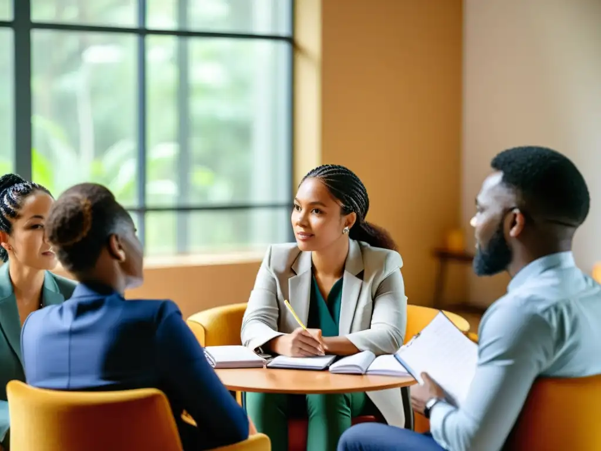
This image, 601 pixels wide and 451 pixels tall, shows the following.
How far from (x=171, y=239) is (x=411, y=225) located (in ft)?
6.53

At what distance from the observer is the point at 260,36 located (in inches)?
242

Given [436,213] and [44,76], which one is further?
[436,213]

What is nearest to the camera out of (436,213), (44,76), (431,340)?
(431,340)

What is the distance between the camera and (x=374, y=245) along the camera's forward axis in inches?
130

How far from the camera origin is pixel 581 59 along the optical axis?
5773 mm

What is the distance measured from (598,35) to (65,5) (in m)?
3.74

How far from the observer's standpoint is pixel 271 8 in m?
6.23

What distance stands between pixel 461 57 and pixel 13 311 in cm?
508

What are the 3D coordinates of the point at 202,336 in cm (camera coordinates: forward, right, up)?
(331, -41, -46)

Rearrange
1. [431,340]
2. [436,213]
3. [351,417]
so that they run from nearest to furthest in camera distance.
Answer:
1. [431,340]
2. [351,417]
3. [436,213]

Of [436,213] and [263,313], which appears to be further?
[436,213]

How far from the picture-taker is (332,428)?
8.98 ft

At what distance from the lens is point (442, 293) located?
6746 millimetres

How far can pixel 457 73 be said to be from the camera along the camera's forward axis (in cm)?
675

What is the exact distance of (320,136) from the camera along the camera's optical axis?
20.1 ft

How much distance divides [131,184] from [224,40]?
51.7 inches

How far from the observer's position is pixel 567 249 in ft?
5.90

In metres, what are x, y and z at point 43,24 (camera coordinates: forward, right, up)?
(5.46, -1.76, 1.38)

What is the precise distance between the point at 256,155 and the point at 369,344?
12.0ft

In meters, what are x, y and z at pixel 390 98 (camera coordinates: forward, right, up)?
(6.42, 0.72, 1.02)

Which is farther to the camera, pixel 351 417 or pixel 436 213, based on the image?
pixel 436 213

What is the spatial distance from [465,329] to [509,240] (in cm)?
138
